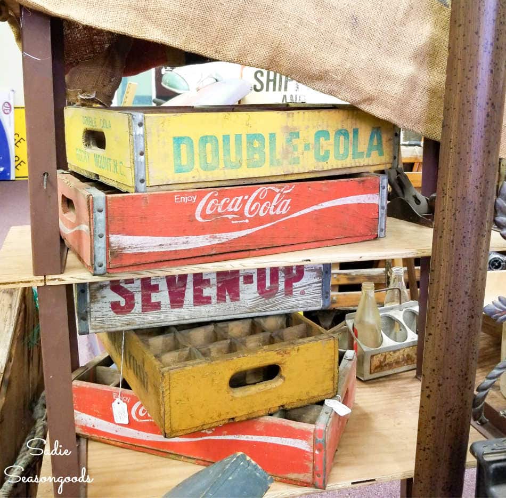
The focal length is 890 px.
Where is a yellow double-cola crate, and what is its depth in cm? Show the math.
Pixel: (222, 145)
Endpoints: (67, 148), (395, 143)
Span in the image = sqrt((395 - 67)**2 + (148 - 143)**2) = 328 px
True span ~ 50.9 cm
Depth = focal length * true span / span in the image = 890 * 50.9 / 328 = 138.1 cm
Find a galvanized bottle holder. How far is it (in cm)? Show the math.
Pixel: (389, 346)
Endpoints: (367, 379), (413, 300)
Span in the image = sqrt((413 - 367)**2 + (379 - 300)**2) = 91 px
True span ~ 18.8 cm
Depth = focal length * true span / span in the image = 890 * 18.8 / 91 = 183.9 cm
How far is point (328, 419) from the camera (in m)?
1.47
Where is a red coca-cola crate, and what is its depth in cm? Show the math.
Pixel: (215, 219)
Endpoints: (60, 230), (383, 211)
Span in the image = sqrt((383 - 60)**2 + (230 - 211)**2) = 324 px
True span ~ 50.2 cm
Depth = focal length * true span / span in the image = 890 * 50.2 / 324 = 137.9 cm
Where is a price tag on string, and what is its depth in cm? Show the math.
Pixel: (118, 401)
Endpoints: (120, 423), (123, 330)
Span in the image = sqrt((123 - 120)**2 + (423 - 330)**2) = 93 px
True span ~ 16.4 cm
Depth = focal length * true span / span in the image = 890 * 16.4 / 93 = 156.9 cm
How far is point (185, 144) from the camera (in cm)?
132.9
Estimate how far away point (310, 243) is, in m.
1.44
